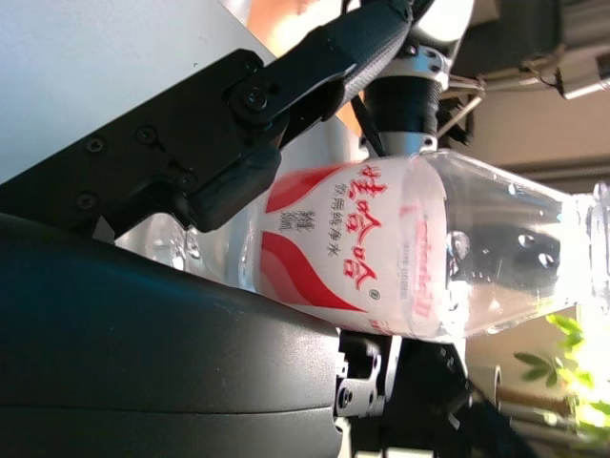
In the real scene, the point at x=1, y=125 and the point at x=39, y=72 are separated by 2.1 centimeters, point to point.
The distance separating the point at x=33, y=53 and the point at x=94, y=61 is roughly 1.9 centimeters.
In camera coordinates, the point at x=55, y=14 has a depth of 12.4 centimeters.
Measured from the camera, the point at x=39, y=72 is 11.9 centimeters away.
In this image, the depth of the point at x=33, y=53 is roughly 11.9 centimeters.
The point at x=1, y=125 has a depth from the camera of 11.2 centimeters.
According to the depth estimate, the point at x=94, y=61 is 13.4 centimeters from the camera.
